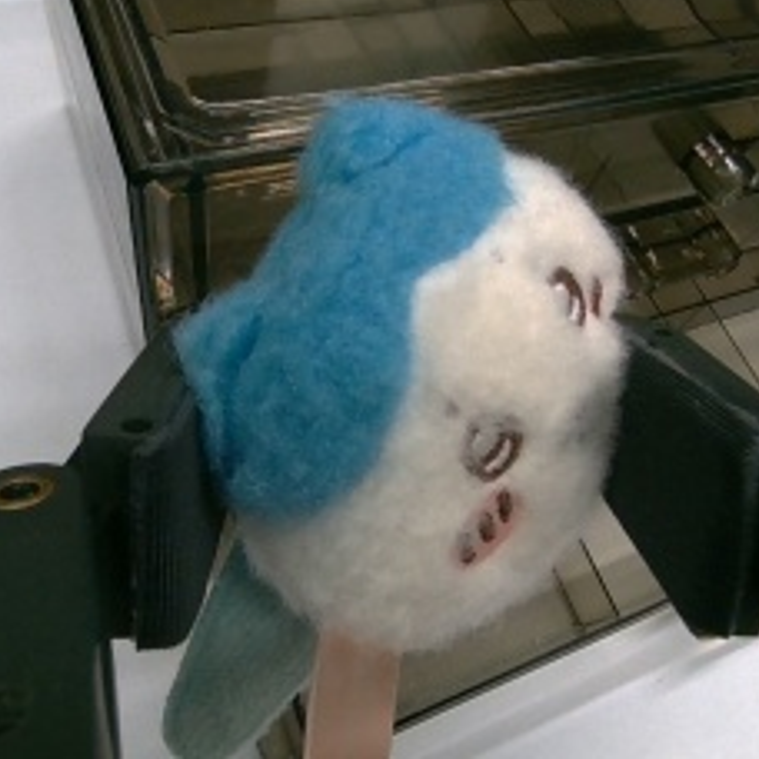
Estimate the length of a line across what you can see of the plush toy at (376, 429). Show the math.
Actual span ≈ 4.8 cm
Edges: (202, 425), (611, 436)
Span in the image = √((611 - 202)² + (436 - 425)²) = 409 px
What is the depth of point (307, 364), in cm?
7.0
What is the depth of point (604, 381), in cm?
8.3
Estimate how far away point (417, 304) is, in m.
0.070
